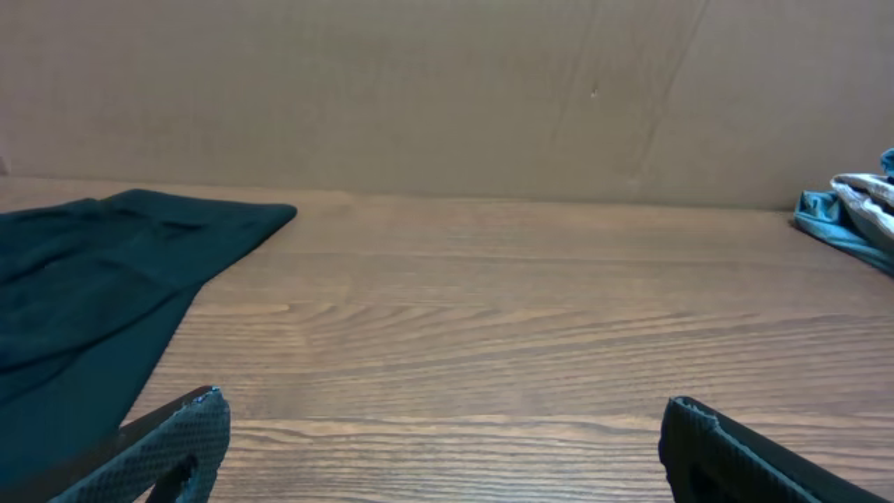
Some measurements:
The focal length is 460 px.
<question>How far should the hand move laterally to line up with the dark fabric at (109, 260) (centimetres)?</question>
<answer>Left: 30.0 centimeters</answer>
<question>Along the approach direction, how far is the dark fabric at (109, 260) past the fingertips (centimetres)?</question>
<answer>Approx. 28.2 centimeters</answer>
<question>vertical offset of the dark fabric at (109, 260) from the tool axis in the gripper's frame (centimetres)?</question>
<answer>Down: 10.9 centimeters</answer>
